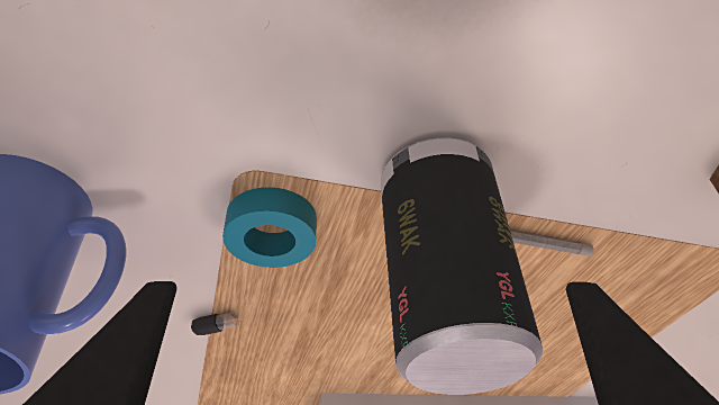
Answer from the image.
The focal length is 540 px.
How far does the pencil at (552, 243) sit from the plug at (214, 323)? It comes to 26.2 cm.
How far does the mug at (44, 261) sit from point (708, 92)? It comes to 36.0 cm.
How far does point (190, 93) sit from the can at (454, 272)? It comes to 15.8 cm.
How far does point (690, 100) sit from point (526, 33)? It comes to 10.7 cm.
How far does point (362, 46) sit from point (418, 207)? It comes to 8.2 cm.
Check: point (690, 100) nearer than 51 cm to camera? yes
